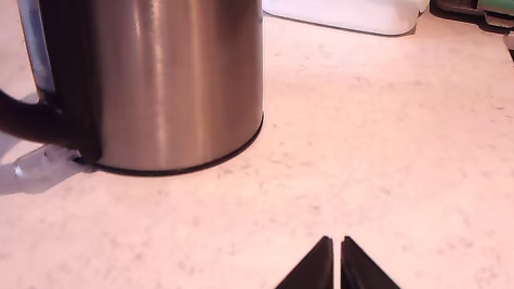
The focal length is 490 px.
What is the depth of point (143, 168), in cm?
33.4
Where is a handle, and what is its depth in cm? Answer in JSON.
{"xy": [8, 108], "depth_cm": 26.7}
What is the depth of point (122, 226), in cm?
30.0
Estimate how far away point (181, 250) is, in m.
0.290
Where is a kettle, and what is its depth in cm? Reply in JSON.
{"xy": [148, 27], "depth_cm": 28.1}
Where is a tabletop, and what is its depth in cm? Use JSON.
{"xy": [408, 168], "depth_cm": 38.4}
